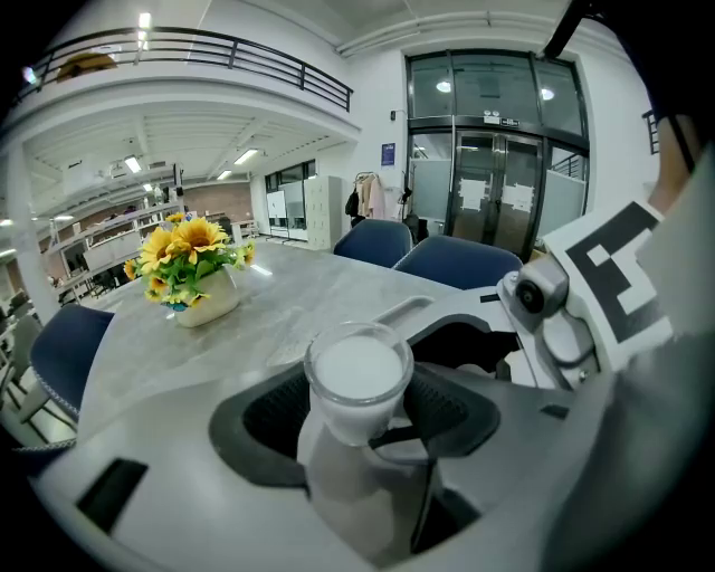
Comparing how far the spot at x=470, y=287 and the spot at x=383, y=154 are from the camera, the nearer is the spot at x=470, y=287.
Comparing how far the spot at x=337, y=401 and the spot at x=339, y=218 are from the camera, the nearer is the spot at x=337, y=401.
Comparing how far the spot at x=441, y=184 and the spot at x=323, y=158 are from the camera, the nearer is the spot at x=441, y=184.
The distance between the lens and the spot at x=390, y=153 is 2.90 m.
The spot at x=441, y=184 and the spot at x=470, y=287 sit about 3.42 m from each other.
